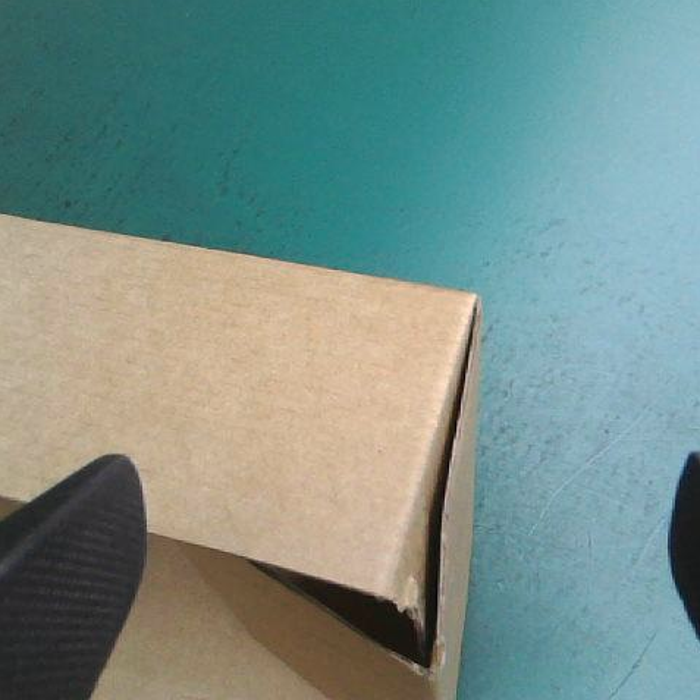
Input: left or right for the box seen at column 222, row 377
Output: left
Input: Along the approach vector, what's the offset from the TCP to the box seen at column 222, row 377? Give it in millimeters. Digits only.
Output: 67
